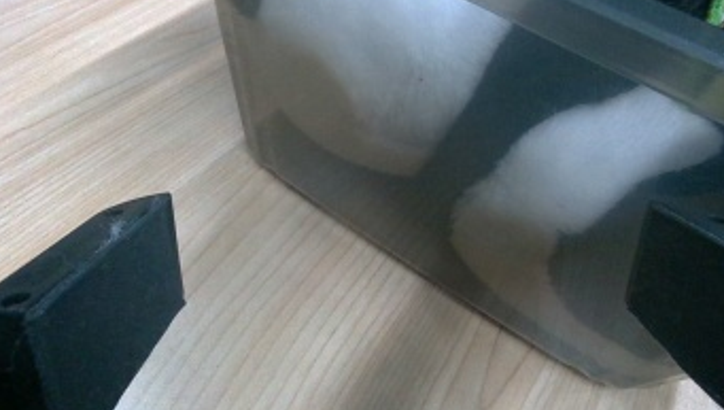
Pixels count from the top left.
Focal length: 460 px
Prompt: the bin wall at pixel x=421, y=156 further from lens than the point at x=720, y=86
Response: yes

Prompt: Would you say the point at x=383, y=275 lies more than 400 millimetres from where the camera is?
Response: no

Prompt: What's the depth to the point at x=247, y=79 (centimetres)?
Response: about 16.4 centimetres

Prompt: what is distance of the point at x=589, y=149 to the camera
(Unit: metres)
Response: about 0.103 metres

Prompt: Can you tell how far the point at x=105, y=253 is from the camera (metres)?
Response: about 0.068 metres

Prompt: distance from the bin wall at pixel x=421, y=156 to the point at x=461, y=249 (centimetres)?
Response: about 3.8 centimetres

